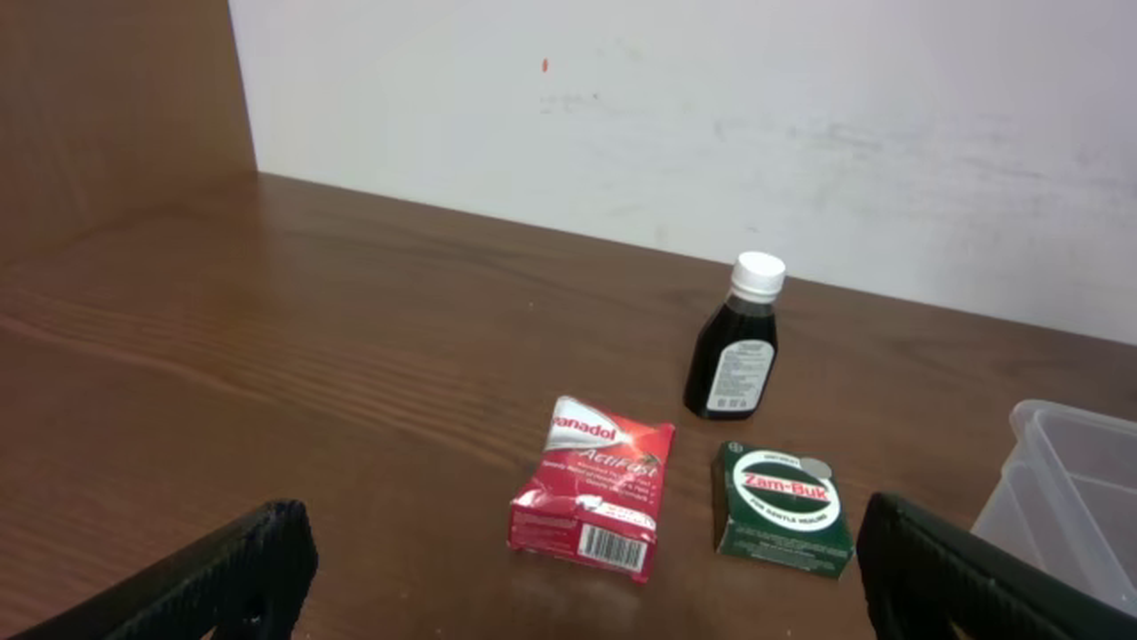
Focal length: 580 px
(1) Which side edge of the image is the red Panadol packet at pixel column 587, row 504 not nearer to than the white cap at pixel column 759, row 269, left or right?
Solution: right
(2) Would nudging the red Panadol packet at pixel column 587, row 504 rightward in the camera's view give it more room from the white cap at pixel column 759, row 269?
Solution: no
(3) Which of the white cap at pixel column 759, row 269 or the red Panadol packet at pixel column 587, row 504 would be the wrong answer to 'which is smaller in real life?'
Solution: the red Panadol packet
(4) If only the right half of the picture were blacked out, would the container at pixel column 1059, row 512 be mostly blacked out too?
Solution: yes
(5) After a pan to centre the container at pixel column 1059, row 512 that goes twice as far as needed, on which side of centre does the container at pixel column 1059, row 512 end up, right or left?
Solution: left
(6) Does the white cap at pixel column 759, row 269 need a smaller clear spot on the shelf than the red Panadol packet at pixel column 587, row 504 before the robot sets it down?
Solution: yes
